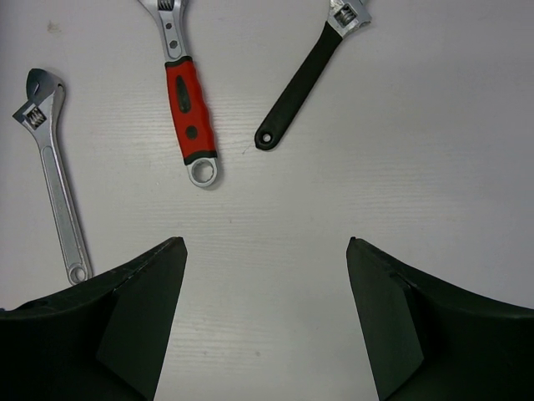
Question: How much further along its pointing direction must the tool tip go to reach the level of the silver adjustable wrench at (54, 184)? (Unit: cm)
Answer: The gripper's remaining advance to be level with the silver adjustable wrench at (54, 184) is 16.3 cm.

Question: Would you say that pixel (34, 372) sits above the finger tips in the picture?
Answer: Nope.

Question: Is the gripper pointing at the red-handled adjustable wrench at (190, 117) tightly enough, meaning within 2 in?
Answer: nope

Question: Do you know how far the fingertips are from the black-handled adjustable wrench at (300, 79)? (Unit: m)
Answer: The distance separating the black-handled adjustable wrench at (300, 79) from the fingertips is 0.212 m.

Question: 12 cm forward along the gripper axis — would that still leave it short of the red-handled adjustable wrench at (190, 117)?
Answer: yep

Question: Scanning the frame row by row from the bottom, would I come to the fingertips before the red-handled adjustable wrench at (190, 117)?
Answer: Yep.

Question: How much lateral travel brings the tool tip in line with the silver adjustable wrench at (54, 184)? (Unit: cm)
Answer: For the fingers to line up with the silver adjustable wrench at (54, 184), the hand should shift 23.1 cm left.

